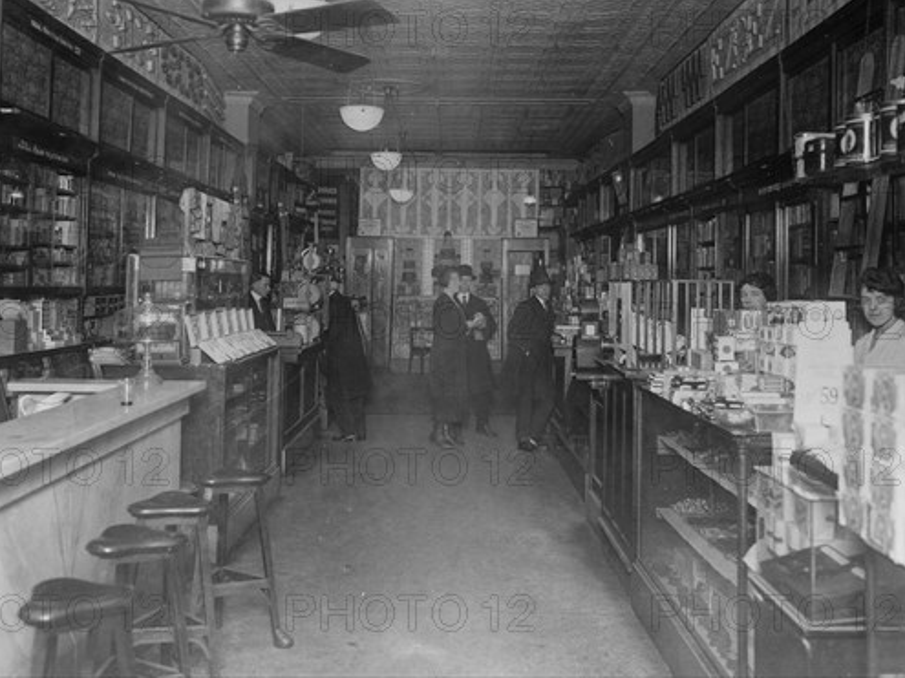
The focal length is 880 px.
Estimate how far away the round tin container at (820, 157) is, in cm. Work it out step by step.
Edge pixels: (819, 133), (819, 173)
Actual size ≈ 14.5 cm
Size in pixels = 173 - 133 = 40 px
Distance from the camera = focal length × actual size / size in pixels = 880 × 14.5 / 40 = 319.0 cm
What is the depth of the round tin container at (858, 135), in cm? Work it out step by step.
Edge pixels: (862, 113), (862, 163)
Actual size ≈ 16.1 cm
Size in pixels = 163 - 113 = 50 px
Distance from the camera = focal length × actual size / size in pixels = 880 × 16.1 / 50 = 283.4 cm
